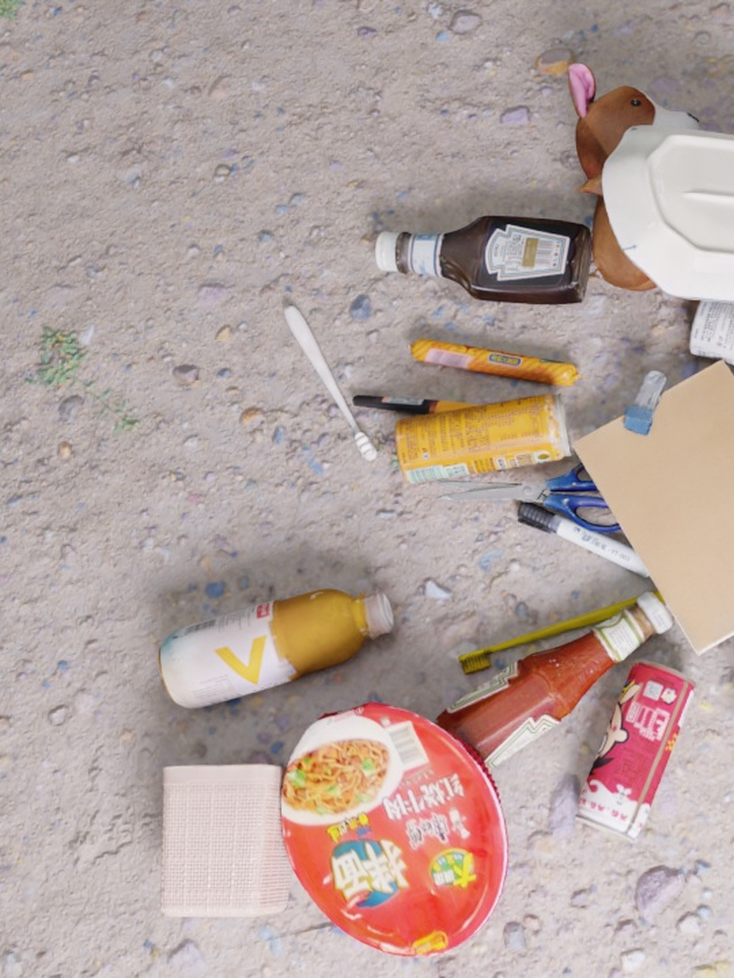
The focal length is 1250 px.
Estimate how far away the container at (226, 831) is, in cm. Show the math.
Opposite edges: (226, 765), (226, 917)
True size parallel to the image plane ≈ 11.9 cm
Size in the image = 917 - 765 = 152 px
Depth = focal length · true size / size in the image = 1250 · 11.9 / 152 = 97.9 cm
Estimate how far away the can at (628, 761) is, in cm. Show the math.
Opposite edges: (665, 666), (605, 828)
True size parallel to the image plane ≈ 13.4 cm
Size in the image = √((665 - 605)² + (828 - 666)²) = 173 px
Depth = focal length · true size / size in the image = 1250 · 13.4 / 173 = 96.8 cm
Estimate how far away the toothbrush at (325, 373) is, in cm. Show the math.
Opposite edges: (286, 305), (374, 460)
True size parallel to the image plane ≈ 16.2 cm
Size in the image = √((374 - 286)² + (460 - 305)²) = 178 px
Depth = focal length · true size / size in the image = 1250 · 16.2 / 178 = 113.8 cm
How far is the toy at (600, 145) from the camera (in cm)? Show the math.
Opposite edges: (634, 87), (634, 291)
True size parallel to the image plane ≈ 18.1 cm
Size in the image = 291 - 87 = 204 px
Depth = focal length · true size / size in the image = 1250 · 18.1 / 204 = 110.9 cm
